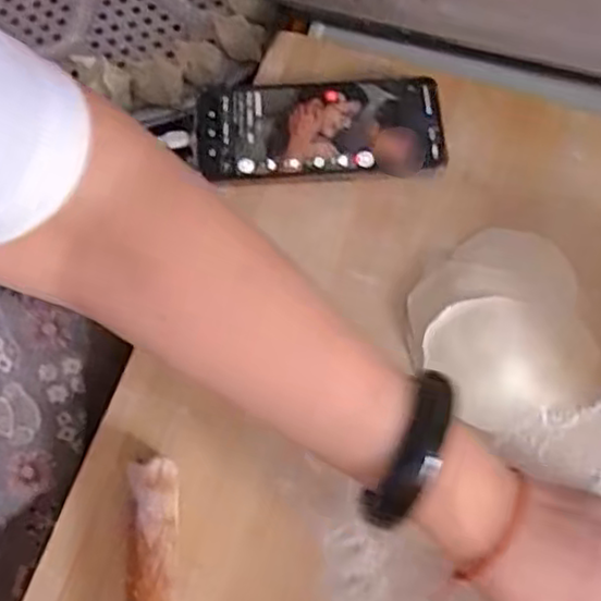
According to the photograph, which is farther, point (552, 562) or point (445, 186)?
point (445, 186)

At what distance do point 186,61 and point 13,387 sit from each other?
0.309 meters

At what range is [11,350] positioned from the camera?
1.450 feet

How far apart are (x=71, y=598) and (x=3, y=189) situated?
24.5 centimetres

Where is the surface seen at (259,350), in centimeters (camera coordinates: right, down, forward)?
(-1.6, 2.0, 29.5)

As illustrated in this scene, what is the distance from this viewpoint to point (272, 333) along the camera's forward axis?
29.3 centimetres

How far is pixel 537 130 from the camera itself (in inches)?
20.55

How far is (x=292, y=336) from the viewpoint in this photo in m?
0.293

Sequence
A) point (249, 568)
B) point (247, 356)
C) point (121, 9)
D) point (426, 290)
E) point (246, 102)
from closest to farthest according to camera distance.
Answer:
1. point (247, 356)
2. point (249, 568)
3. point (426, 290)
4. point (246, 102)
5. point (121, 9)

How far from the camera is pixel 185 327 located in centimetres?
29.6

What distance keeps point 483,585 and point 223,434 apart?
0.173 meters

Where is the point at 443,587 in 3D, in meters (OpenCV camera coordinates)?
(0.077, 0.154, 0.390)

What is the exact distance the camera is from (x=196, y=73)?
60.7cm

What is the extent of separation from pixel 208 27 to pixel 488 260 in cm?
33.1

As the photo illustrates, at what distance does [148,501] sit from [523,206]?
0.298 metres

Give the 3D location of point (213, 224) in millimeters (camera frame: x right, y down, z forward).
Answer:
(-33, -29, 288)

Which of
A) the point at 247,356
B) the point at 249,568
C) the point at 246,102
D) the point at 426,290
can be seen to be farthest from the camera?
the point at 246,102

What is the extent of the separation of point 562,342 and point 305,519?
18.6 cm

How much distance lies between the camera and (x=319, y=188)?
495mm

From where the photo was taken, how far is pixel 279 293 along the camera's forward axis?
29.2cm

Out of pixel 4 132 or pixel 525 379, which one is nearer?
pixel 4 132

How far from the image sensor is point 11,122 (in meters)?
0.238

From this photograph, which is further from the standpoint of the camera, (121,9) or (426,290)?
(121,9)
